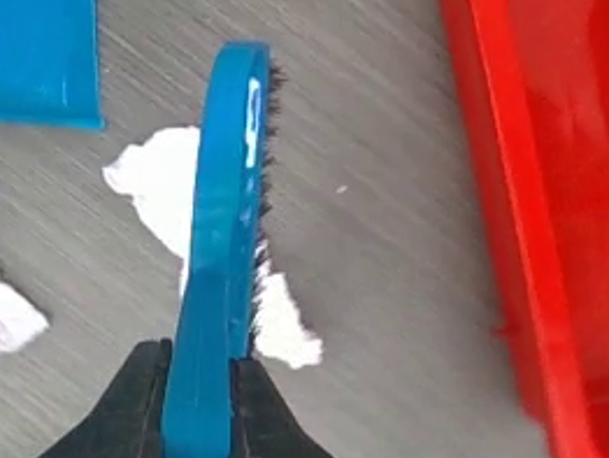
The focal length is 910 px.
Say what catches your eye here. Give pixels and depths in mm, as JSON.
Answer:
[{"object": "blue brush", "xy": [224, 189], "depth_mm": 162}]

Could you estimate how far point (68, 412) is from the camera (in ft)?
1.23

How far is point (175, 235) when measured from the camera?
0.38 m

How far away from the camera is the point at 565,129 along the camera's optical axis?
41.4 cm

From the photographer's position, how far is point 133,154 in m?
0.38

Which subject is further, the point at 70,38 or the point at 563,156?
the point at 563,156

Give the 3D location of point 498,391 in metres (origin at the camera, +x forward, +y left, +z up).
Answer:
(0.404, -0.084, -0.071)

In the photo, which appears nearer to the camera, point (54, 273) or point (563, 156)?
point (54, 273)

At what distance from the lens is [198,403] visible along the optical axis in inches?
4.50

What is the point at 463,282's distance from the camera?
0.41m

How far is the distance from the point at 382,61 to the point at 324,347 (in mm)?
127

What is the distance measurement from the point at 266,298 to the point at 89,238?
0.260 feet

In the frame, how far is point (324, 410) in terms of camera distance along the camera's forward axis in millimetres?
392

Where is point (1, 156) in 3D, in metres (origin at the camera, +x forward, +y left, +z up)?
(0.377, 0.129, 0.031)

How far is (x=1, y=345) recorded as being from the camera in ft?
1.18

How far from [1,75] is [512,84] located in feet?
0.68

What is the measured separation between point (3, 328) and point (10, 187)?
0.198ft
